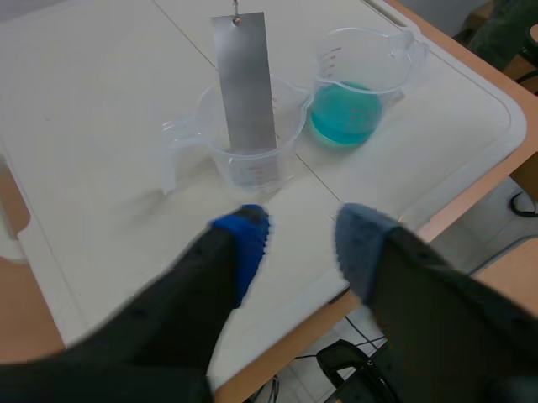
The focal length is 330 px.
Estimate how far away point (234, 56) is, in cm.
27.2
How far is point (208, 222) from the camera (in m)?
0.32
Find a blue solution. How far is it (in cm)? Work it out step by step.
Pixel: (345, 115)
Edges: (311, 107), (376, 124)
Size in pixels = √((376 − 311)² + (124 − 107)²) = 67 px
Physical size ≈ 7.2 cm
Depth = focal length × physical size / size in pixels = 330 × 7.2 / 67 = 35.5 cm
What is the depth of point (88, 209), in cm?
31.9
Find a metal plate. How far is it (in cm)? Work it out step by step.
Pixel: (239, 44)
Edges: (238, 25), (252, 150)
Size in pixels = √((252 − 238)² + (150 − 25)²) = 126 px
Physical size ≈ 10.8 cm
Depth = focal length × physical size / size in pixels = 330 × 10.8 / 126 = 28.3 cm
